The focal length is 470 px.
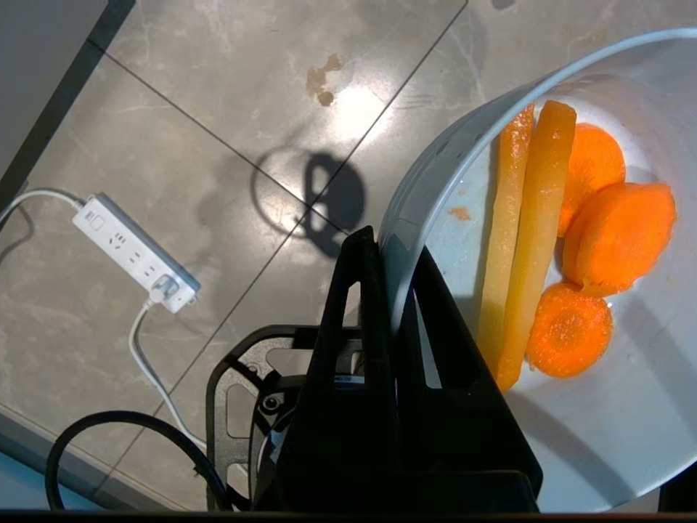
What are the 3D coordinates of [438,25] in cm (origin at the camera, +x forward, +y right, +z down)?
(69.4, 13.0, -34.5)

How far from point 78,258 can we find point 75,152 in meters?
0.165

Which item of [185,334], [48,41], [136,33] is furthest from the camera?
[185,334]

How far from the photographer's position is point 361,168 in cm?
73.8

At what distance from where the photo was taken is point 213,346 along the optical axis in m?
0.796

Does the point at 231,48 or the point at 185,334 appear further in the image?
the point at 185,334

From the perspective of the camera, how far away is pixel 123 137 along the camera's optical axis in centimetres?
70.4

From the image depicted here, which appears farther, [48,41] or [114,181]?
[114,181]

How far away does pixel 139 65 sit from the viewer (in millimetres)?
680

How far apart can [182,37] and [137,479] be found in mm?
764

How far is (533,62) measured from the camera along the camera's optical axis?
2.348 ft

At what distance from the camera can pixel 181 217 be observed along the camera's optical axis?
73.9 cm

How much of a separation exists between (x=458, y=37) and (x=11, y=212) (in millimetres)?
731

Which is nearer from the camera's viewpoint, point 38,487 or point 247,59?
point 247,59

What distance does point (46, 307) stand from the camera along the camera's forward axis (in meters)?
0.763

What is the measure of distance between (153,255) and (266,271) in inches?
6.85

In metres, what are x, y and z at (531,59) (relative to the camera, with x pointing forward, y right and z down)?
(0.715, 0.274, -0.303)

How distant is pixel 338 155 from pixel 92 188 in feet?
1.254

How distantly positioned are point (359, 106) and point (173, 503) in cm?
79.4

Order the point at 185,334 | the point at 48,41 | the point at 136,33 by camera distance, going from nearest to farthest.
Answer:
the point at 48,41
the point at 136,33
the point at 185,334

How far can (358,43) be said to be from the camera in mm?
693

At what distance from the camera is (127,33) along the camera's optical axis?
0.669 metres

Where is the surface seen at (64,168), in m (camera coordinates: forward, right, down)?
(0.709, -0.433, -0.141)
